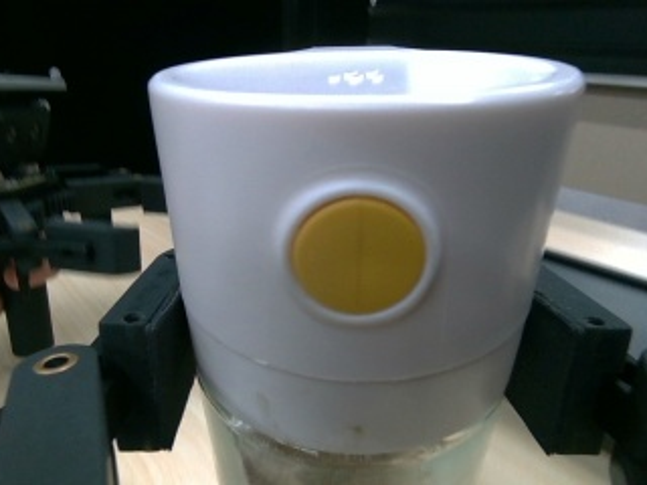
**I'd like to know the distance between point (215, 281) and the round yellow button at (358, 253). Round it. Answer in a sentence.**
Going straight from point (215, 281) to the round yellow button at (358, 253) covers 2 cm.

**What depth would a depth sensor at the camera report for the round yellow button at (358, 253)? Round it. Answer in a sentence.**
The range from the camera to the round yellow button at (358, 253) is 5 cm.

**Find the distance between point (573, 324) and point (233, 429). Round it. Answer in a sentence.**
As the crow flies, point (573, 324) to point (233, 429) is 6 cm.

